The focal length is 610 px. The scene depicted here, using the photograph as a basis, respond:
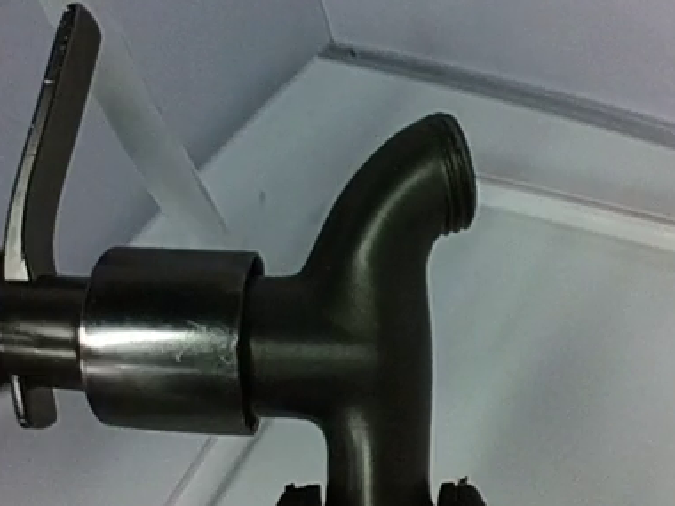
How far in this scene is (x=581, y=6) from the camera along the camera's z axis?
47.3cm

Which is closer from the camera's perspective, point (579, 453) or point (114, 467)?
point (579, 453)

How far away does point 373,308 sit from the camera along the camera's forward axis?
0.084 m

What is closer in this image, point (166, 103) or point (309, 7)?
point (166, 103)

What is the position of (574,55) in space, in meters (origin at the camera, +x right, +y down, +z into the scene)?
(0.219, -0.181, 0.518)

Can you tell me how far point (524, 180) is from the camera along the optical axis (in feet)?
1.593

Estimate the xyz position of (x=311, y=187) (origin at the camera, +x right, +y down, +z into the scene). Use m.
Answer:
(-0.023, -0.059, 0.547)

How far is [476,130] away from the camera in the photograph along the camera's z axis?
0.537m

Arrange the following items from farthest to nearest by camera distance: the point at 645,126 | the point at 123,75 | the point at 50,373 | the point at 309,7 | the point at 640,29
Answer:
1. the point at 309,7
2. the point at 645,126
3. the point at 640,29
4. the point at 123,75
5. the point at 50,373

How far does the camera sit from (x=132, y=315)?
0.295 feet

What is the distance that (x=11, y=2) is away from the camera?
40.8cm

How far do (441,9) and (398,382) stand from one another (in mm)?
564

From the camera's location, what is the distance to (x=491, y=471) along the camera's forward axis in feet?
1.157

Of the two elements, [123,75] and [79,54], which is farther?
[123,75]

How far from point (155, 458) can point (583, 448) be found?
0.293 meters

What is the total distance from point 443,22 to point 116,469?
0.510 meters

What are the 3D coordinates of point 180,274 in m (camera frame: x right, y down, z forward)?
(-0.024, 0.003, 0.093)

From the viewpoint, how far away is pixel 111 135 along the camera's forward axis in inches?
20.89

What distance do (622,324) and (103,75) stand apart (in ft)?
1.146

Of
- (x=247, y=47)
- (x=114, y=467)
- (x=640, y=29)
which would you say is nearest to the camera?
(x=114, y=467)

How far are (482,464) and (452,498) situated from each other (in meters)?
0.292

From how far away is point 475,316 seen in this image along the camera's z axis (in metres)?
0.422

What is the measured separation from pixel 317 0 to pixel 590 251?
438 millimetres
